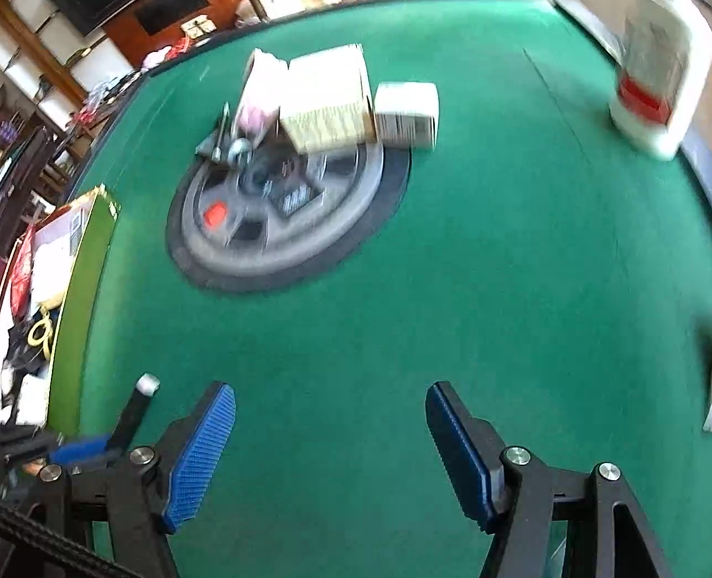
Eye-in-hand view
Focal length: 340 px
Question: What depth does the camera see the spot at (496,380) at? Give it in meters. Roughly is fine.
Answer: 0.18

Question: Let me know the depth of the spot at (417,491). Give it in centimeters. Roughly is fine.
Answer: 16

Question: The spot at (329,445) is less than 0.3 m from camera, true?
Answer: yes

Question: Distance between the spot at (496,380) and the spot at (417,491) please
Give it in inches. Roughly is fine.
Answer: 3

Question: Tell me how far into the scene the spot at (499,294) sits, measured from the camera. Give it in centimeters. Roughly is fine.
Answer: 20

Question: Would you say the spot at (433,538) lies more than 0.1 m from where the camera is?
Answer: yes

